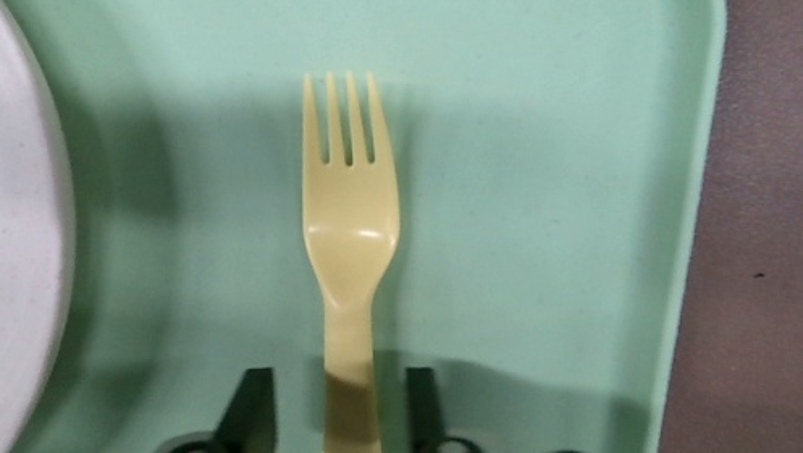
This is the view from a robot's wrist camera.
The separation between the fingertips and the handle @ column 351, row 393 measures 1.9 cm.
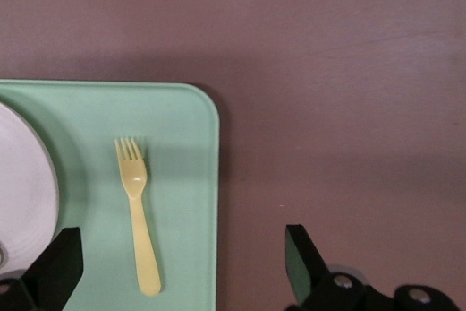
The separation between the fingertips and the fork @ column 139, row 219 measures 17.5 cm.
